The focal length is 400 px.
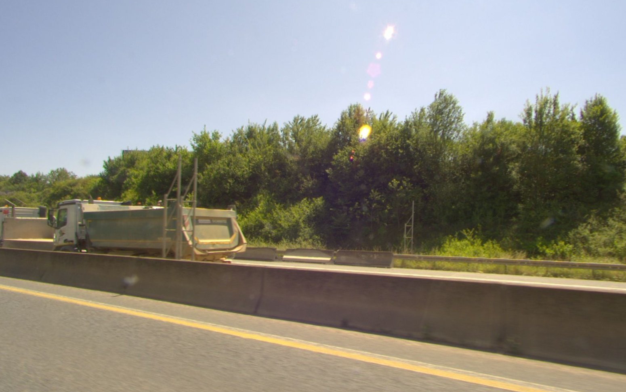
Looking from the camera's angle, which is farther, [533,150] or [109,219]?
[533,150]

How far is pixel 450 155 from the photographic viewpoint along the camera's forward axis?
31423mm

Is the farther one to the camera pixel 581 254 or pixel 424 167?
pixel 424 167

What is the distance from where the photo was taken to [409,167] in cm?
3332

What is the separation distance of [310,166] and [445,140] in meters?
15.1

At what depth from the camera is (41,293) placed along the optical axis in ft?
29.1

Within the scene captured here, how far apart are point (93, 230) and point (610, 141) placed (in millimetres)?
32755

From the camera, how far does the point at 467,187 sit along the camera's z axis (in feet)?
98.4

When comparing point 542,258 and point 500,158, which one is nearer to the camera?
point 542,258

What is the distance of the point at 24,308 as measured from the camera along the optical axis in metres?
7.44

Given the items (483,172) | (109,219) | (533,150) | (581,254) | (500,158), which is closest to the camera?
(109,219)

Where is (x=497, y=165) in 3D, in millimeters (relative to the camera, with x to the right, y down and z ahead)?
(13827, -2206, 29335)

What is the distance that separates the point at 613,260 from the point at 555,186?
7702 mm

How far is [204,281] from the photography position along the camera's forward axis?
25.9ft

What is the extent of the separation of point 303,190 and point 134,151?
38.0m

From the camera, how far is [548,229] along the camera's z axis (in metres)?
25.4

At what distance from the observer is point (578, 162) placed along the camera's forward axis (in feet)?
89.6

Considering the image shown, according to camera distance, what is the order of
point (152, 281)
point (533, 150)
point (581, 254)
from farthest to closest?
point (533, 150), point (581, 254), point (152, 281)

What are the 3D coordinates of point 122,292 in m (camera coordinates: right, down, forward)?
(-4.27, 2.09, 8.99)

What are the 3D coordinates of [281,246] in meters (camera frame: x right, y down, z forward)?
(-2.40, 3.74, 30.15)

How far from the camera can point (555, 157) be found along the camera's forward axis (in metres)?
28.0

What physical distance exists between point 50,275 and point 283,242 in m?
23.2

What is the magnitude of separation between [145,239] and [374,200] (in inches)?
961
